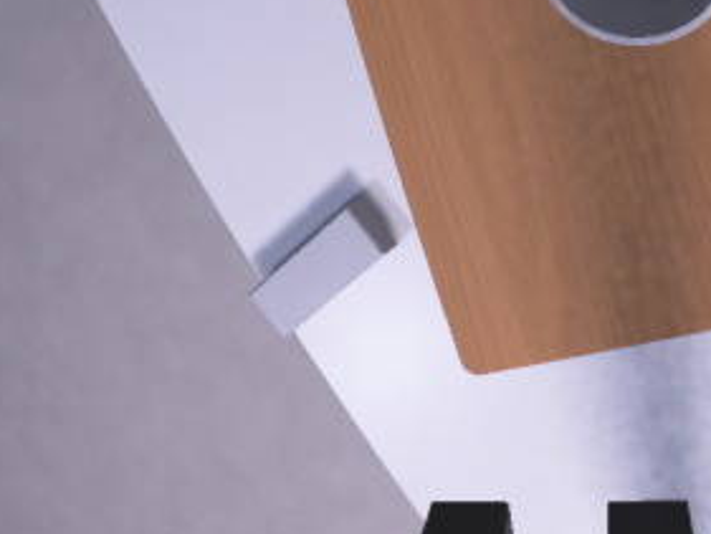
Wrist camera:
I'm wondering how far the block at pixel <322, 267> is from the spot at <661, 122>.
A: 0.131 m
B: 0.189 m
C: 0.090 m
-> B
Order the spot at <46, 507> and the block at pixel <322, 267> by distance to the camera: which is closest?
A: the block at pixel <322, 267>
B: the spot at <46, 507>
-> A
Is the spot at <661, 122> nearer than 0.2 m to the camera or not?
A: No
B: Yes
-> A
Need depth of the spot at <383, 11> from the camera.
A: 0.848 m
B: 0.476 m
-> B
distance the spot at <46, 507> and the spot at <383, 11>
A: 2.025 m
B: 1.387 m
-> B
If I'm looking through this camera, how far away is the spot at <550, 198>?
A: 1.166 m
B: 0.472 m
C: 0.742 m
D: 0.300 m
-> B
